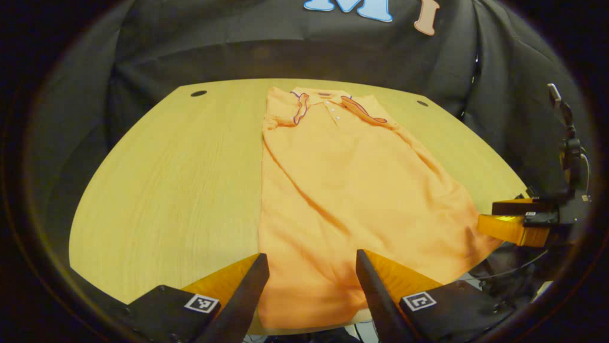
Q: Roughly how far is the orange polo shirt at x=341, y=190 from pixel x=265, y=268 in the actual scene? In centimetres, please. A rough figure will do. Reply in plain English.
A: Measured point to point, the orange polo shirt at x=341, y=190 and pixel x=265, y=268 are 16 cm apart.
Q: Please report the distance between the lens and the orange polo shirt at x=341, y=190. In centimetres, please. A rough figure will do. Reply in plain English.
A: The orange polo shirt at x=341, y=190 sits 26 cm from the camera.
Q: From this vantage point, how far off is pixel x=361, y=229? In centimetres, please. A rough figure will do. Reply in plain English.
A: The camera sees pixel x=361, y=229 at a depth of 21 cm.
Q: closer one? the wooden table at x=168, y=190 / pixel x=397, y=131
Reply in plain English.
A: Comparing the wooden table at x=168, y=190 and pixel x=397, y=131, the smaller distance from the camera belongs to the wooden table at x=168, y=190.
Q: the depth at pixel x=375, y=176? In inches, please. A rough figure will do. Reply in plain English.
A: Pixel x=375, y=176 has a depth from the camera of 11 in.
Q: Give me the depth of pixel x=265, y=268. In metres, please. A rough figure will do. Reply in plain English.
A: Seen from the camera, pixel x=265, y=268 lies at a depth of 0.14 m.
